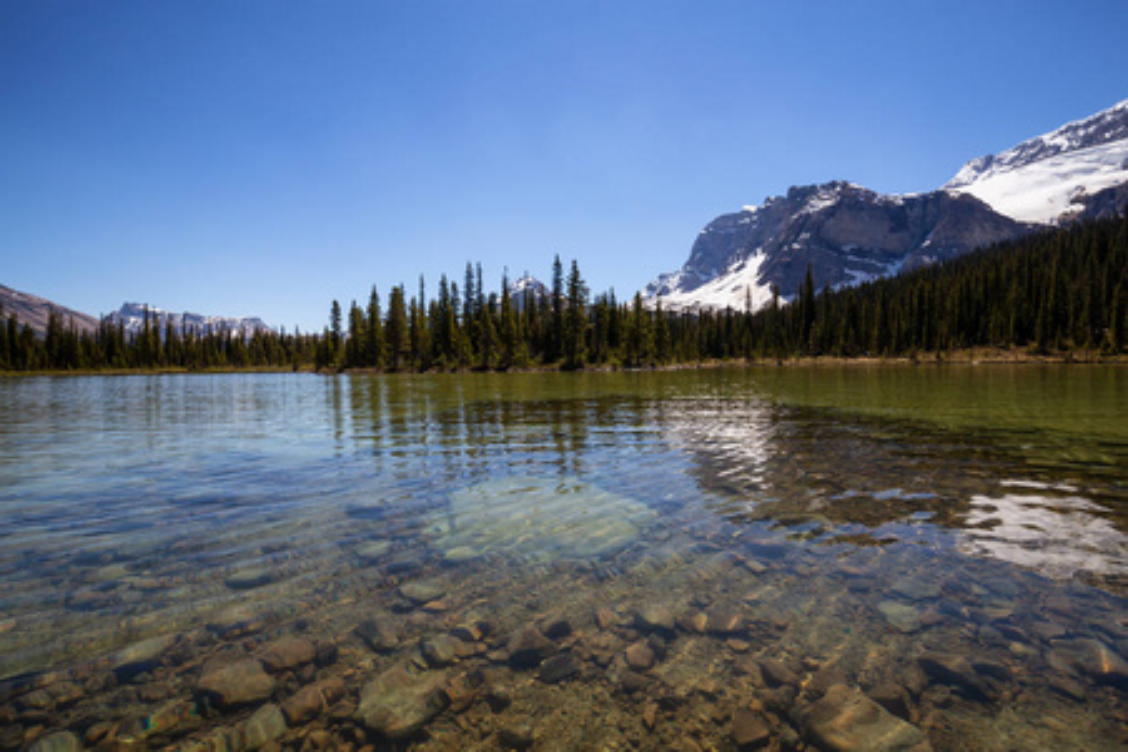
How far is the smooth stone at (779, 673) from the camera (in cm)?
482.8
